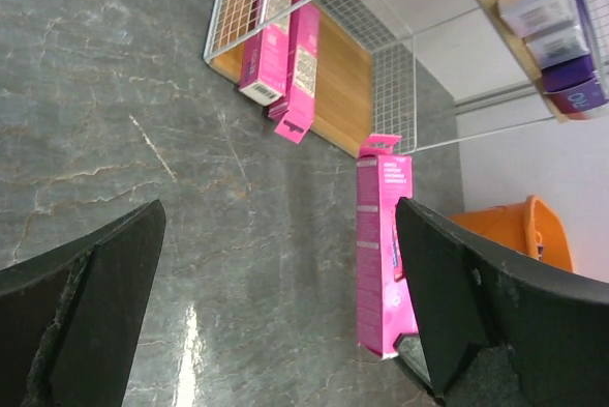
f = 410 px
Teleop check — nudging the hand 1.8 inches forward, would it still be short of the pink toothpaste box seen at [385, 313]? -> No.
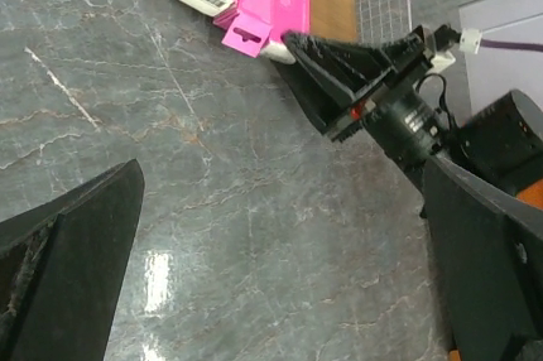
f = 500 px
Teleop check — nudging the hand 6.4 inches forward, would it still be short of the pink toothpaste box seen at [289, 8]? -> Yes.
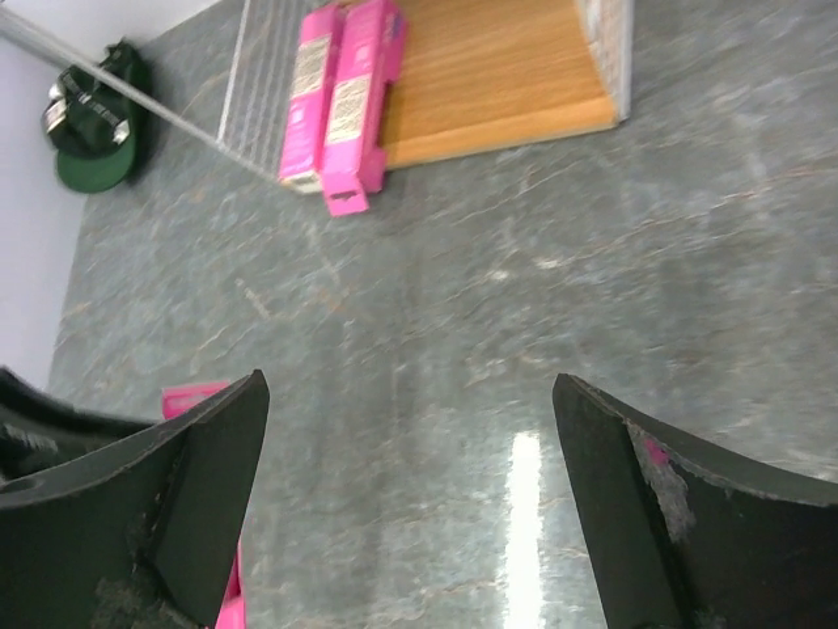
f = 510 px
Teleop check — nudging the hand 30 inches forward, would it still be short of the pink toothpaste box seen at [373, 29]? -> No.
